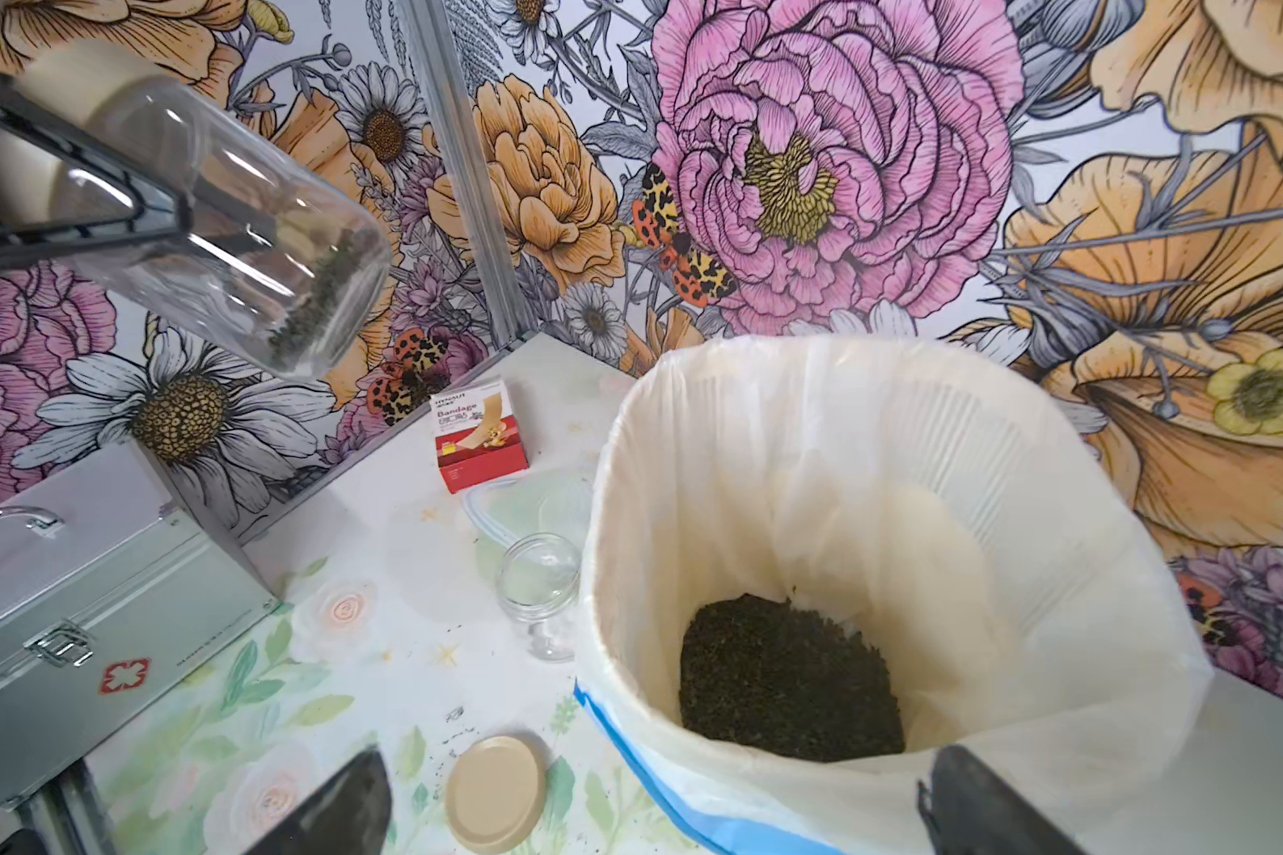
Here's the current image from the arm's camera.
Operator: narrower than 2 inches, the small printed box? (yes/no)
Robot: no
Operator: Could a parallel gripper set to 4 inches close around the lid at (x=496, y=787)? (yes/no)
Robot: yes
